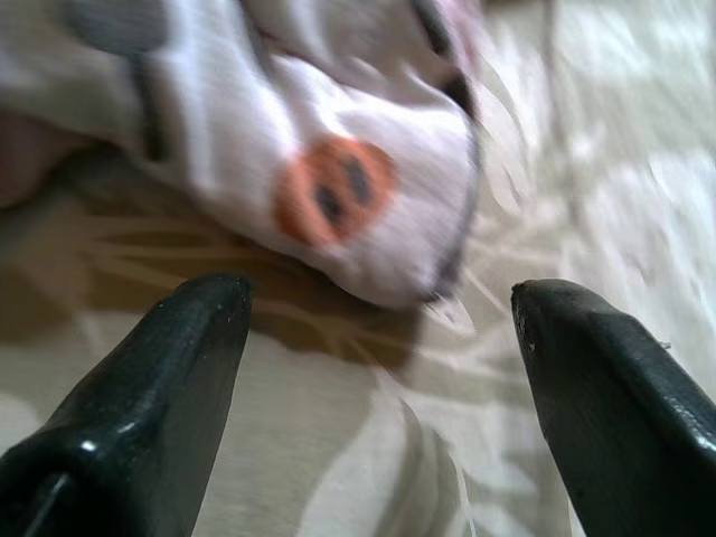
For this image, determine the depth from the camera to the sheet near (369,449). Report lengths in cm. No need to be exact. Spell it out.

eleven centimetres

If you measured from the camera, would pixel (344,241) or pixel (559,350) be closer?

pixel (559,350)

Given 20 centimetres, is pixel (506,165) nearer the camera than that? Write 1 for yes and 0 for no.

1

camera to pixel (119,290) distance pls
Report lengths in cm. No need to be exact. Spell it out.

ten centimetres

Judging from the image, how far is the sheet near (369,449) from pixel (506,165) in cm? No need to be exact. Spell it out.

ten centimetres

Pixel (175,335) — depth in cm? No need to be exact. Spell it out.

seven centimetres

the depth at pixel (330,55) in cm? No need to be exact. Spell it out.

ten centimetres

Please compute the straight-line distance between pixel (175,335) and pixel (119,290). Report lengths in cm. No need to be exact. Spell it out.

five centimetres

